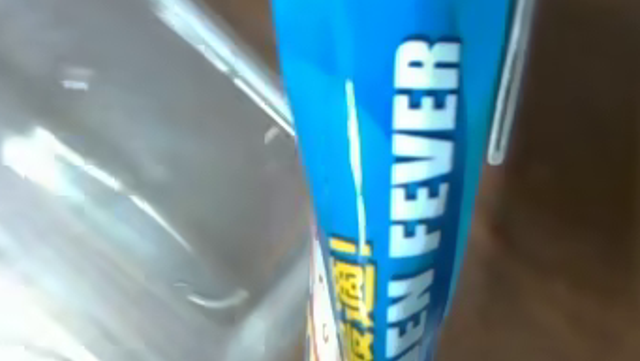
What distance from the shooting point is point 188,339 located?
349 mm

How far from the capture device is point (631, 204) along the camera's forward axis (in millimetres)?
354

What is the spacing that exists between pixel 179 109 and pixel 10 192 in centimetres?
9.9

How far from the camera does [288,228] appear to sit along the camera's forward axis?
0.347 metres

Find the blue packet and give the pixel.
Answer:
[385, 147]

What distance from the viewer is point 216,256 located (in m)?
0.347

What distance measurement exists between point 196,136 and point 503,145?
0.574 feet

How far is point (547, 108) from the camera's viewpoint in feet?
1.144

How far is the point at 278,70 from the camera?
0.340 metres

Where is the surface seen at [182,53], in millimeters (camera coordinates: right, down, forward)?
(-73, -68, 340)

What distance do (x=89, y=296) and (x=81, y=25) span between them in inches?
5.73

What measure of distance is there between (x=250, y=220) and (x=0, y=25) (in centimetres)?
16.4

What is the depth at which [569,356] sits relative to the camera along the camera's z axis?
35.8cm

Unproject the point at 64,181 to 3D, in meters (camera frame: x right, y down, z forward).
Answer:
(-0.136, 0.001, 0.342)

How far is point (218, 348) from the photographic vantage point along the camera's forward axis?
1.150 feet
